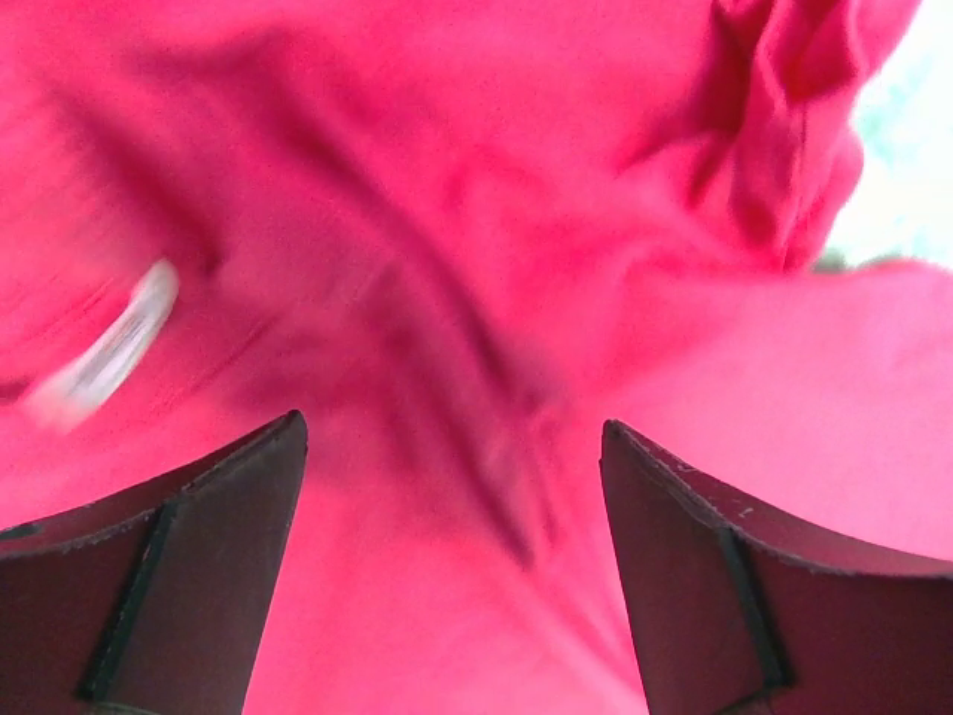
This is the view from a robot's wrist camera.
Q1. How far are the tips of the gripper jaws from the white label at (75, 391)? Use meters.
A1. 0.094 m

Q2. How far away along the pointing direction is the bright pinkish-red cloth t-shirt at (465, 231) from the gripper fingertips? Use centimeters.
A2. 3.8 cm

